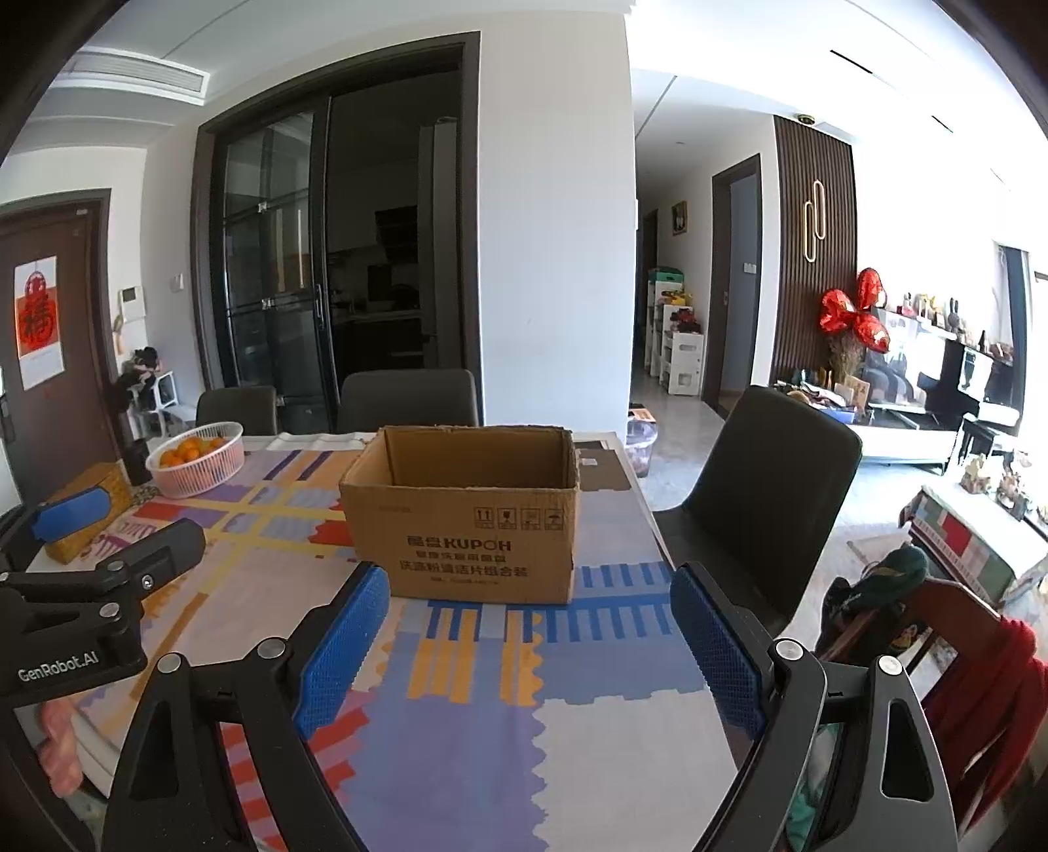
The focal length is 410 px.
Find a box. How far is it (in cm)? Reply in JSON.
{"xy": [464, 513], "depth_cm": 36.6}
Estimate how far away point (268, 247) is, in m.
1.484
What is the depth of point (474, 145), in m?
1.207
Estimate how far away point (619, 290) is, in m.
1.447
